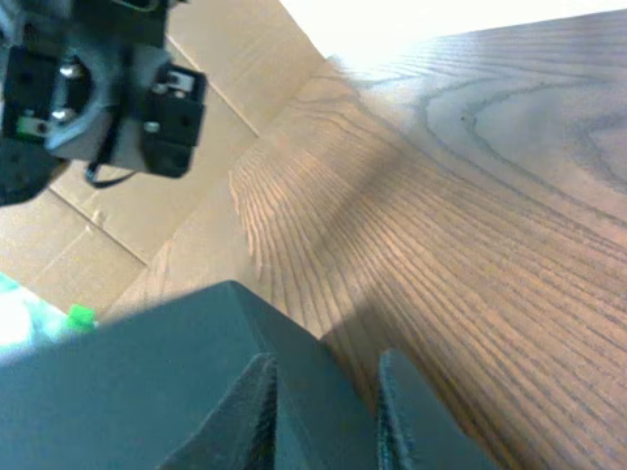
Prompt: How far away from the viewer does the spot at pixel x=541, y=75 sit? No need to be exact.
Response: About 311 mm

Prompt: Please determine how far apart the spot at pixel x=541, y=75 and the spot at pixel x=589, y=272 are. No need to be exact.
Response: About 183 mm

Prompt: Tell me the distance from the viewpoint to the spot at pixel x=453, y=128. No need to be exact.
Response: About 355 mm

